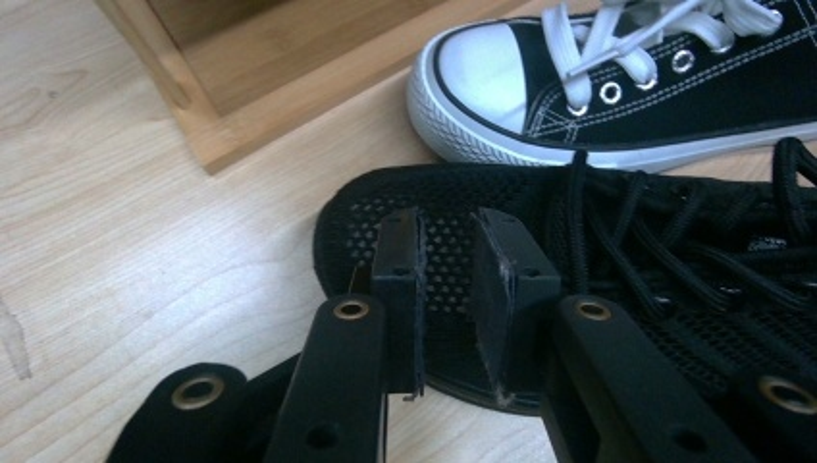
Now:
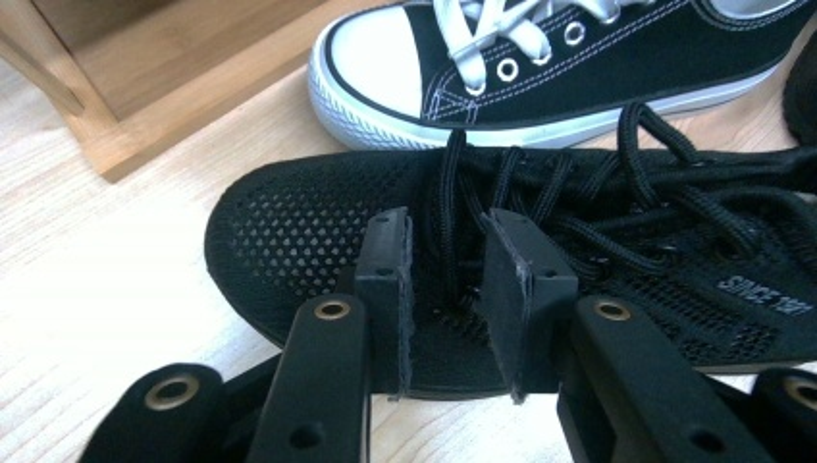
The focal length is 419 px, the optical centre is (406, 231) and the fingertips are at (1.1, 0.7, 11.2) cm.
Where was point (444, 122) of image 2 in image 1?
[543, 140]
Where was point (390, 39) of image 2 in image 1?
[498, 55]
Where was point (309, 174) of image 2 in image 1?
[422, 182]
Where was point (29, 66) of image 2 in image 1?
[149, 56]
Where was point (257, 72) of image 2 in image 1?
[352, 77]
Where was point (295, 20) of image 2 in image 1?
[393, 29]
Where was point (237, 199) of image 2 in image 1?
[351, 201]
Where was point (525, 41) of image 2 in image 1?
[632, 66]
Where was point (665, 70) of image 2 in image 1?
[770, 102]
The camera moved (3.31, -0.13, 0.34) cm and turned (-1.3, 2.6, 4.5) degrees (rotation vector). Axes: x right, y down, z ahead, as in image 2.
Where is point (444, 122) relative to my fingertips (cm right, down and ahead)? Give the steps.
Match in image 1: (543, 140)
Lens distortion: small
With the camera's turn undone = (543, 140) rotated by (1.3, -2.6, -4.5) degrees = (515, 122)
Parallax in x = 515 - 444 = 71 px
Pixels from centre = 515 - 406 = 109 px
Depth = (focal length × move right - pixels from centre × move ahead) / parallax = (419 × 3.31 - 109 × 0.34) / 71 = (1386.89 - 37.06) / 71 = 1349.83 / 71 = 19.0 cm
Right of the camera = (x - centre x) × depth / focal length = (444 - 406) × 19.0 / 419 = 1.7 cm
Down from the camera = (y - centre y) × depth / focal length = (122 - 231) × 19.0 / 419 = -4.9 cm
From the fingertips = (right, down, depth) - fingertips = (1.7, -4.9, 19.0) - (1.1, 0.7, 11.2) = (0.6, -5.6, 7.8) cm
Between the fingers? no
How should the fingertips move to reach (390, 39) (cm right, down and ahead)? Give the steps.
Match in image 1: (498, 55)
Lens distortion: small
With the camera's turn undone = (498, 55) rotated by (1.3, -2.6, -4.5) degrees = (465, 39)
Parallax in x = 465 - 390 = 75 px
Pixels from centre = 465 - 406 = 59 px
Depth = (focal length × move right - pixels from centre × move ahead) / parallax = (419 × 3.31 - 59 × 0.34) / 75 = (1386.89 - 20.06) / 75 = 1366.83 / 75 = 18.2 cm
Right of the camera = (x - centre x) × depth / focal length = (390 - 406) × 18.2 / 419 = -0.7 cm
Down from the camera = (y - centre y) × depth / focal length = (39 - 231) × 18.2 / 419 = -8.3 cm
From the fingertips = (right, down, depth) - fingertips = (-0.7, -8.3, 18.2) - (1.1, 0.7, 11.2) = (-1.8, -9.0, 7.0) cm
Between the fingers? no
